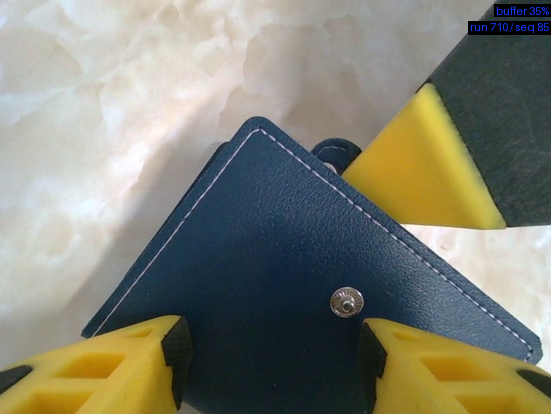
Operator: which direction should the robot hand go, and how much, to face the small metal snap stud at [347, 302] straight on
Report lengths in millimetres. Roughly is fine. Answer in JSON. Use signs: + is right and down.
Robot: {"right_mm": 20, "down_mm": -10}
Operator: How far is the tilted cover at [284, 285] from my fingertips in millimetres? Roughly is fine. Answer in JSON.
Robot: {"value_mm": 15}
